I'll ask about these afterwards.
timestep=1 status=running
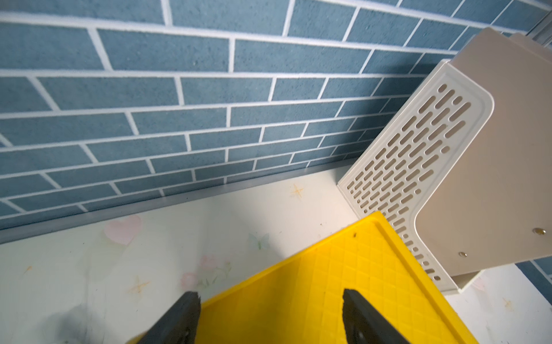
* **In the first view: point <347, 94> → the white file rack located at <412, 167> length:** 16.1 cm
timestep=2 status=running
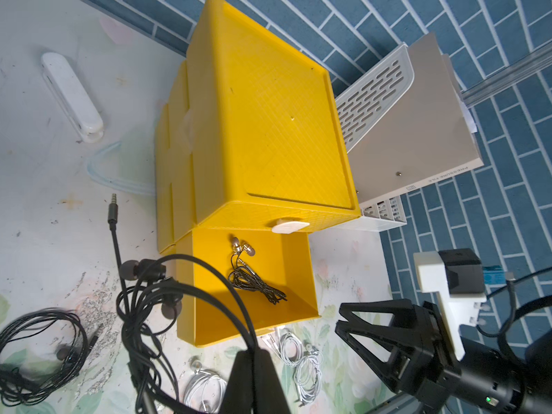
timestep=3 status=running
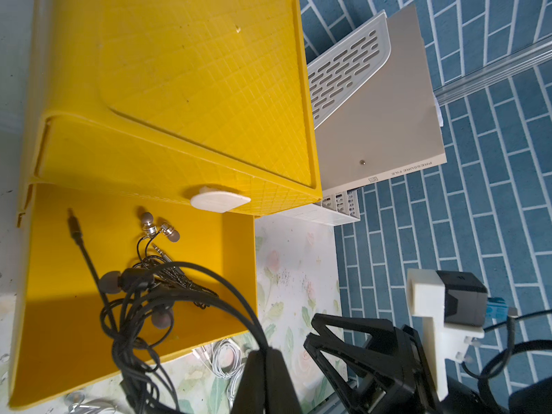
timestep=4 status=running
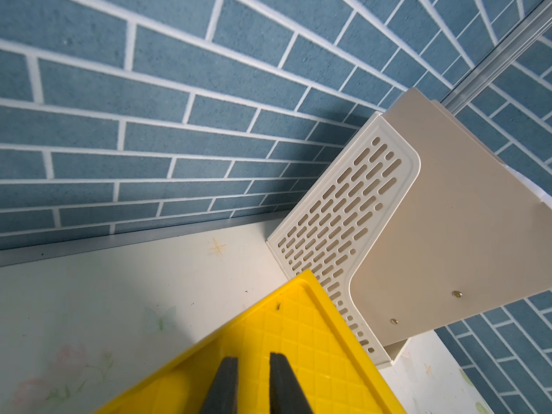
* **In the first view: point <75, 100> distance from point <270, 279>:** 26.0 cm
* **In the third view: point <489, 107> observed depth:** 62.8 cm
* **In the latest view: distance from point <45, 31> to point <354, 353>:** 27.3 cm
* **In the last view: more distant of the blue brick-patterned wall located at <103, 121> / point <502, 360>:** point <502, 360>
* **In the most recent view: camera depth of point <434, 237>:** 30.6 cm
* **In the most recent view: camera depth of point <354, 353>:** 13.0 cm
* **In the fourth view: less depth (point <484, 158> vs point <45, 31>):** point <45, 31>
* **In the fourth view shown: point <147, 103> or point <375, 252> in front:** point <147, 103>
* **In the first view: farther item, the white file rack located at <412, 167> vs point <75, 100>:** the white file rack located at <412, 167>
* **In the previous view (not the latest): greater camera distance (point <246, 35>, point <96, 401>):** point <96, 401>
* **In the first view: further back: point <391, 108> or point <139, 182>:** point <391, 108>
